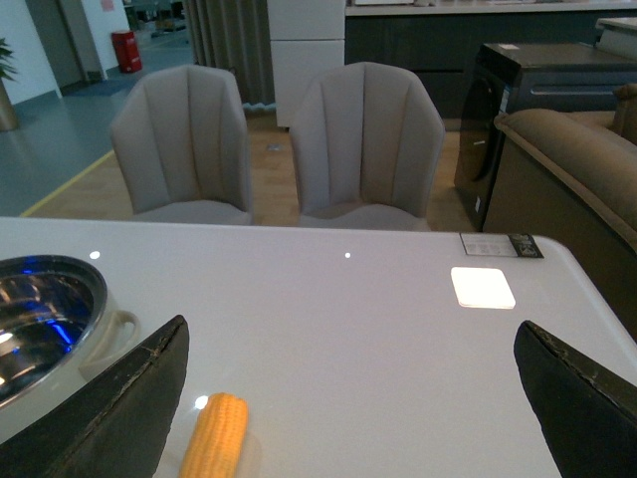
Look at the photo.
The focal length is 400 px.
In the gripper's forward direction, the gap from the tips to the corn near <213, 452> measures 14.1 centimeters.
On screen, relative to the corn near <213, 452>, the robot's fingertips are higher.
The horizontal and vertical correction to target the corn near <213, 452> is 10.5 centimeters left and 27.8 centimeters down.
